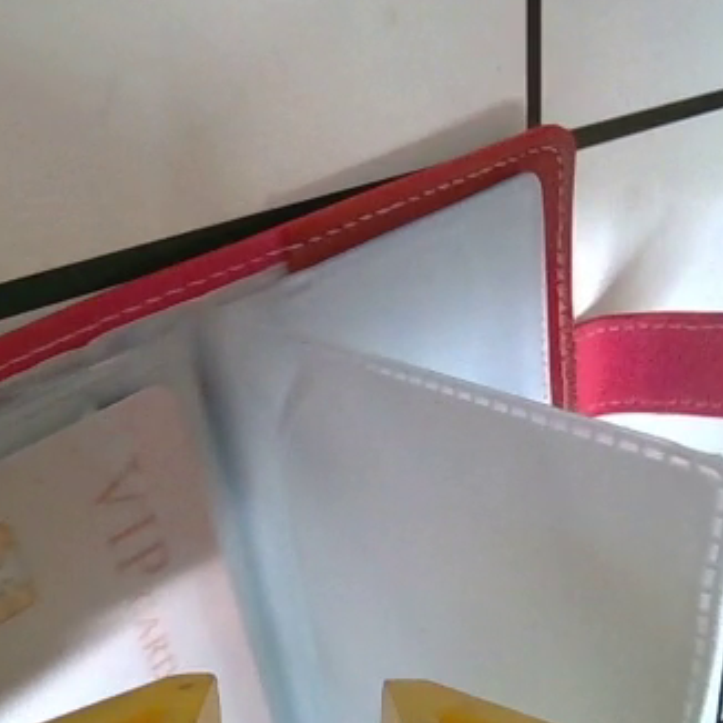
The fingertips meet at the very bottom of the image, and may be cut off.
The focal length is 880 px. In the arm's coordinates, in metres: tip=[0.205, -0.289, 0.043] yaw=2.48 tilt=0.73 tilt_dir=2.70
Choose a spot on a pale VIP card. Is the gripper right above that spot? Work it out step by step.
Pale VIP card: at (58, 582)
Where the gripper would land: (174, 624)
Offset right in the image ≈ -0.014 m
Offset up in the image ≈ 0.010 m
Image right, in the arm's axes = (cos(yaw), sin(yaw)) = (cos(2.48), sin(2.48)) = (-0.789, 0.614)
Image up, in the arm's axes = (-sin(yaw), cos(yaw)) = (-0.614, -0.789)
Move = offset right · image right + offset up · image up = -0.014 · (-0.789, 0.614) + 0.010 · (-0.614, -0.789) = (0.005, -0.016) m
New position = tip + move = (0.205, -0.289) + (0.005, -0.016) = (0.210, -0.305) m
Distance to move = √(0.005² + (-0.016)²) = 0.017 m
Lined up (within 0.02 m)? 0.017 < 0.02, so yes
